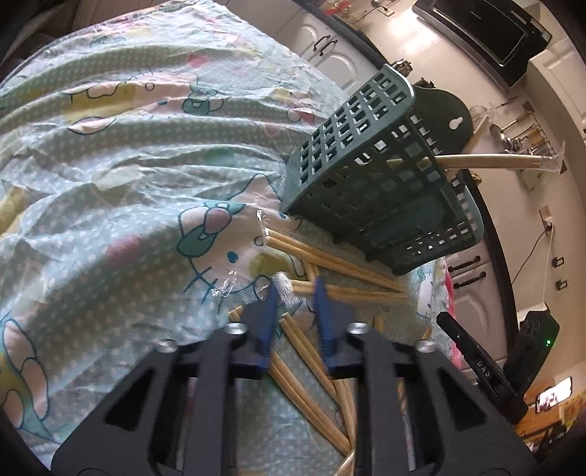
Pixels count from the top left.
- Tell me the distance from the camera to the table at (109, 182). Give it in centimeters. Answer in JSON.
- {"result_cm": 8.5}
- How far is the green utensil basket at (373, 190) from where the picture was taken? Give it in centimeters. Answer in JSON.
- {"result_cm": 14.4}
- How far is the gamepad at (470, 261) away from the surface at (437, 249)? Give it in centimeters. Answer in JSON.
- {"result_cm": null}
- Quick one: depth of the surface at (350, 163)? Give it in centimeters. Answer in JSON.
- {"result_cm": 12.6}
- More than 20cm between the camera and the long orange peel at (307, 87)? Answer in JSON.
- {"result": null}
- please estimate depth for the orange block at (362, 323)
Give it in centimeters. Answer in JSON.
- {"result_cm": null}
